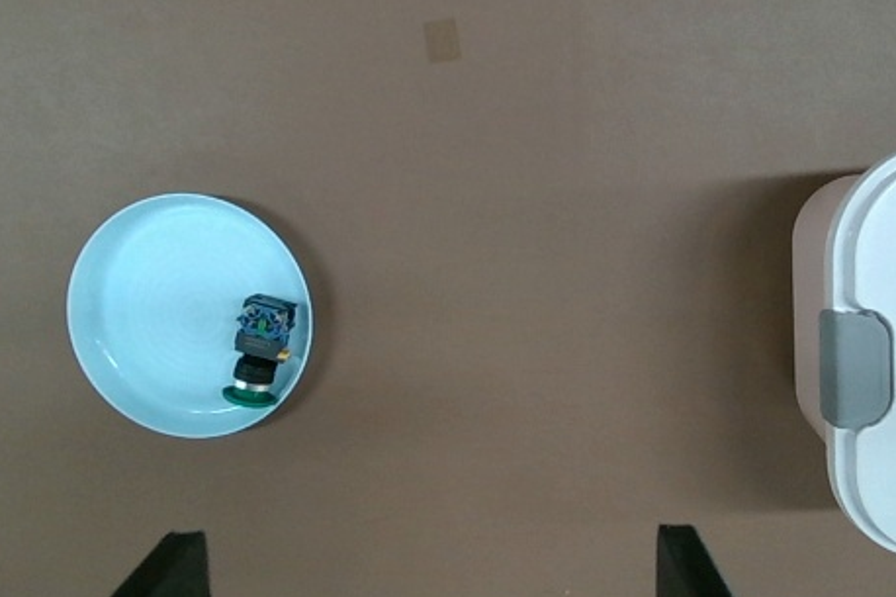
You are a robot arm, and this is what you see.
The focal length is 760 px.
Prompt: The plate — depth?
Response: Roughly 0.576 metres.

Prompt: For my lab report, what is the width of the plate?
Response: Roughly 0.188 metres.

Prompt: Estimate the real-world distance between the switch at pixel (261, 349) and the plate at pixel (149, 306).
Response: Roughly 0.102 metres.

